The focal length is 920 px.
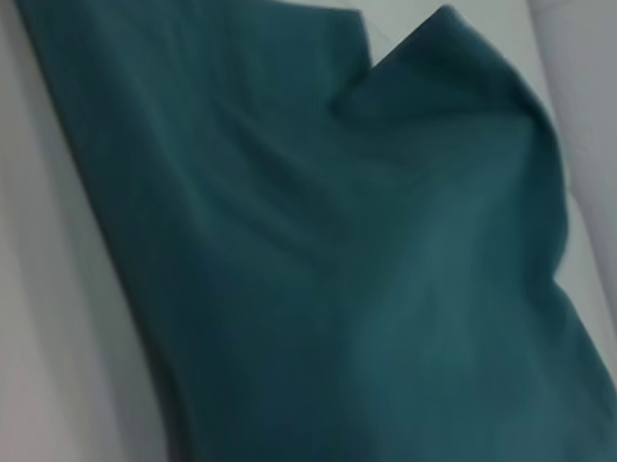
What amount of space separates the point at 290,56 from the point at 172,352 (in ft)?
0.552

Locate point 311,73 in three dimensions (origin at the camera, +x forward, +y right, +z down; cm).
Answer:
(40.1, 0.1, -6.9)

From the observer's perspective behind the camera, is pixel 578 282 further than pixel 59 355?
Yes

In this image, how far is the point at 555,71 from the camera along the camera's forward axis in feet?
2.904

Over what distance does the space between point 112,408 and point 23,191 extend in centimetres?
6.4

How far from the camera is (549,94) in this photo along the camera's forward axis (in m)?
0.876

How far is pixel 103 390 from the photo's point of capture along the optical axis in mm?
253

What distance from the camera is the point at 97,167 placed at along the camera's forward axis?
0.897 ft

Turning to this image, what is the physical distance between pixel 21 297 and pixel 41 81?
0.228ft

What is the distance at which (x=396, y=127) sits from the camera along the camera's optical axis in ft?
1.274

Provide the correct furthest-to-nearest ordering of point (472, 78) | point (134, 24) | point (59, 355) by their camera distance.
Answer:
point (472, 78)
point (134, 24)
point (59, 355)

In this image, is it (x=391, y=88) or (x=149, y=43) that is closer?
(x=149, y=43)

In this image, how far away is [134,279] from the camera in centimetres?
27.1

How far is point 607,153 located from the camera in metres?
0.840

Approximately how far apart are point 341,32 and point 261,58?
3.07 inches

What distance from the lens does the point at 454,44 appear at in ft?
1.293

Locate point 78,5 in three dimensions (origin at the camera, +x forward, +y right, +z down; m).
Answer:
(0.280, -0.070, -0.068)

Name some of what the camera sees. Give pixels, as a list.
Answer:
- shirt (341, 290)
